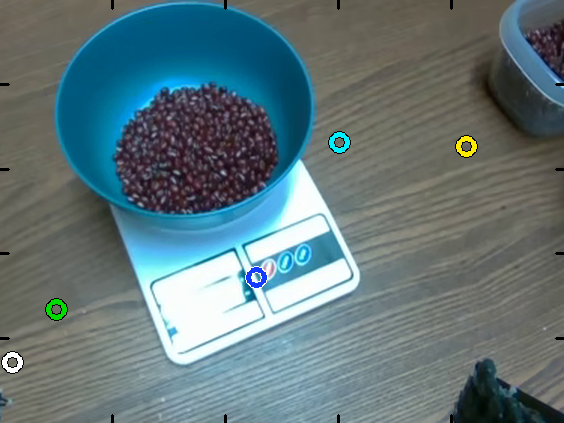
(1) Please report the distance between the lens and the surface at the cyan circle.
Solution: About 431 mm
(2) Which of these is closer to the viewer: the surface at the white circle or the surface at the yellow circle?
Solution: The surface at the white circle
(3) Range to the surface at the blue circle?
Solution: About 356 mm
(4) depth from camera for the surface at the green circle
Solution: About 349 mm
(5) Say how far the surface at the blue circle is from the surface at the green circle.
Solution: About 151 mm
